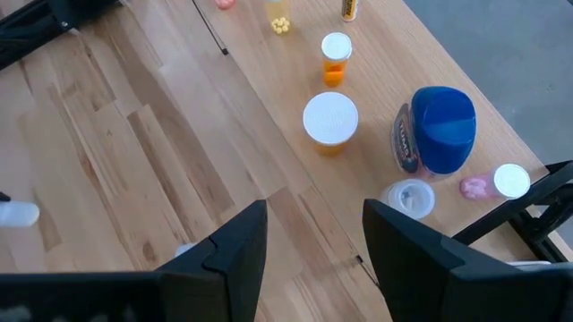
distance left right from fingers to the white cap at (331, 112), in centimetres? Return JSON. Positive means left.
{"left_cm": -2.1}
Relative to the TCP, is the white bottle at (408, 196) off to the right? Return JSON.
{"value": true}
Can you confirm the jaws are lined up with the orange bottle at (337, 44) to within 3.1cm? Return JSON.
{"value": false}
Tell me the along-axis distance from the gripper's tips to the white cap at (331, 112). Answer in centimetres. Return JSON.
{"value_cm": 14.1}
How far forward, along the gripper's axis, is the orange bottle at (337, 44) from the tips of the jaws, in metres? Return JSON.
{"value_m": 0.176}
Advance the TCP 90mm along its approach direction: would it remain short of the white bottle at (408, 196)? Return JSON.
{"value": true}
